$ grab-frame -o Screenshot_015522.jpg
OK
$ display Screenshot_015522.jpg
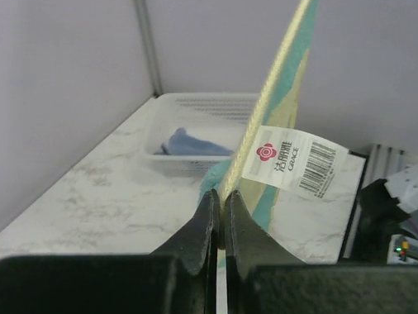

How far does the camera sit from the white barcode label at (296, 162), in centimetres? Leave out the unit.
14.0
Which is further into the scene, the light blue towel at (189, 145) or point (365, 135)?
point (365, 135)
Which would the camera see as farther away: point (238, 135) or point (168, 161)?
point (238, 135)
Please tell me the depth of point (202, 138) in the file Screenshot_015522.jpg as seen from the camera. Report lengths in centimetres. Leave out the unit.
93.3
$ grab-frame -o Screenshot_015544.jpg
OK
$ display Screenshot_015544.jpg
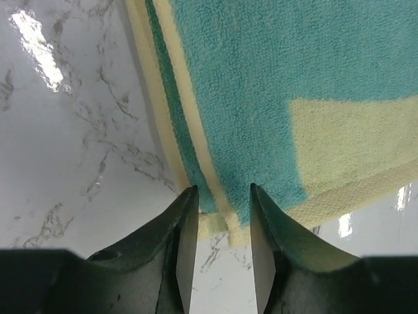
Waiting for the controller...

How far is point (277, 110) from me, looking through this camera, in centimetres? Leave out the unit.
14.2
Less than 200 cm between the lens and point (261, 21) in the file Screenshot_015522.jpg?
Yep.
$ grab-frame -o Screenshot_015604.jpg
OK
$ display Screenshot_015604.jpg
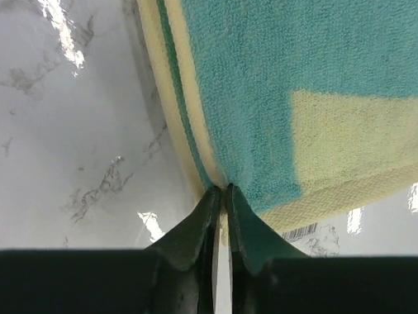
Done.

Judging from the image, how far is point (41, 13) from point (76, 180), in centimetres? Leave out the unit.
6.7
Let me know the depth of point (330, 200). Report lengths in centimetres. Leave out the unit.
17.1
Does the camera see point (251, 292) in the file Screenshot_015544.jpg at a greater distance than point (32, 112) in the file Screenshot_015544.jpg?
Yep.
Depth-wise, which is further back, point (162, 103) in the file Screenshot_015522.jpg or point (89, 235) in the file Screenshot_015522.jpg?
point (162, 103) in the file Screenshot_015522.jpg
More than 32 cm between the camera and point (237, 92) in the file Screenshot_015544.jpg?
Nope.
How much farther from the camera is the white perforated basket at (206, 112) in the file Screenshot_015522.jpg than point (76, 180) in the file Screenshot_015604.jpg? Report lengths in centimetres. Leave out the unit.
82.3
